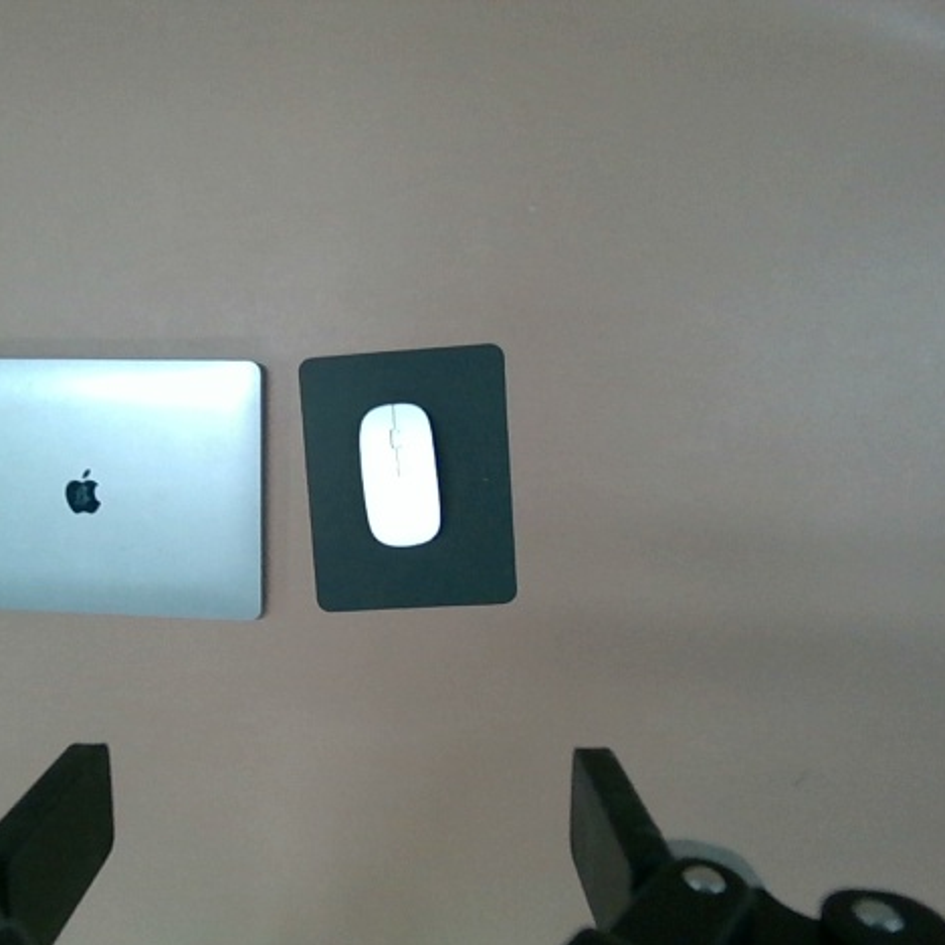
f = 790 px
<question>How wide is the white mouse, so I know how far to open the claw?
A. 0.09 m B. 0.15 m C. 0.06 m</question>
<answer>C.</answer>
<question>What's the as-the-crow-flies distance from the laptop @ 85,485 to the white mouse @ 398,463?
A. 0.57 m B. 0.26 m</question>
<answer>B.</answer>
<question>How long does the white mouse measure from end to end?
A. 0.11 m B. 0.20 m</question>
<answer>A.</answer>
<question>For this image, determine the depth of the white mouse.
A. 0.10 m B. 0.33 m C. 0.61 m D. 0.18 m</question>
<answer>C.</answer>
